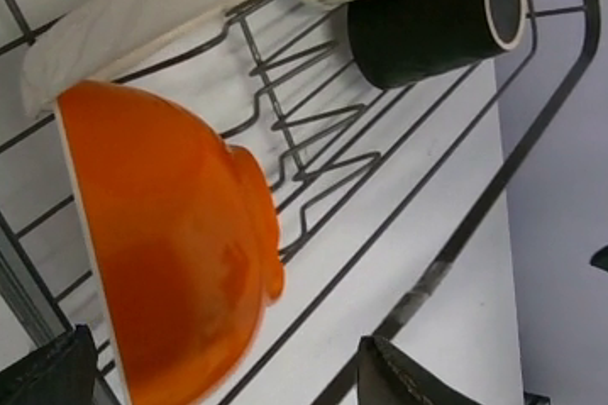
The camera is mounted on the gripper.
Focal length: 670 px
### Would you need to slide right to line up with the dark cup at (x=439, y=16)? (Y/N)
Y.

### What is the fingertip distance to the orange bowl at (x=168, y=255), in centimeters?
3.4 cm.

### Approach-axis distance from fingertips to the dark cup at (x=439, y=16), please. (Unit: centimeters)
24.2 cm.

